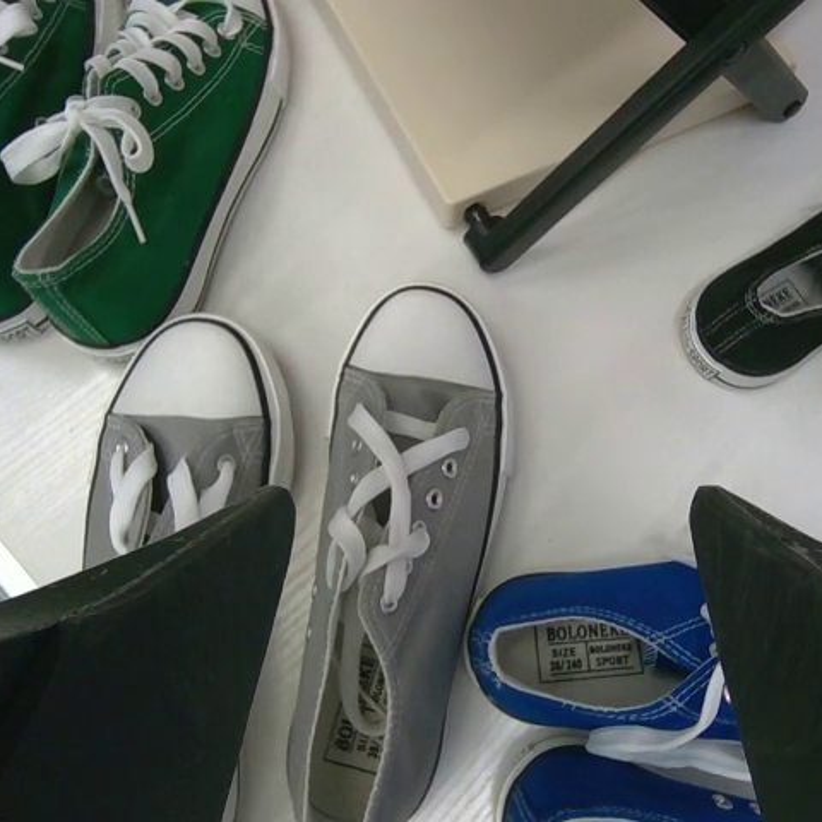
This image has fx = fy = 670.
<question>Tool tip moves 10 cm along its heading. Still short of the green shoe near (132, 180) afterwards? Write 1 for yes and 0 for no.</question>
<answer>1</answer>
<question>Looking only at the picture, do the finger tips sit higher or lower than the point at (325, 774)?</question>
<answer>higher</answer>
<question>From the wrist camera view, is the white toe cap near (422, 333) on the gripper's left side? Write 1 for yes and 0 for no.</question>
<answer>1</answer>
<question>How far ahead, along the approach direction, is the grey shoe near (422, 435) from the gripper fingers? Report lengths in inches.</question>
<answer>4.1 in</answer>
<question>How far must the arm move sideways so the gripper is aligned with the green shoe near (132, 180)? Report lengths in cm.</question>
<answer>left 16.8 cm</answer>
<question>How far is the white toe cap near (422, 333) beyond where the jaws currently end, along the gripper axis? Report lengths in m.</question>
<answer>0.156 m</answer>
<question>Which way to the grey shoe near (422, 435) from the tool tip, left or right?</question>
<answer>left</answer>
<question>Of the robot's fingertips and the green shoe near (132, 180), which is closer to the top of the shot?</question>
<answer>the green shoe near (132, 180)</answer>
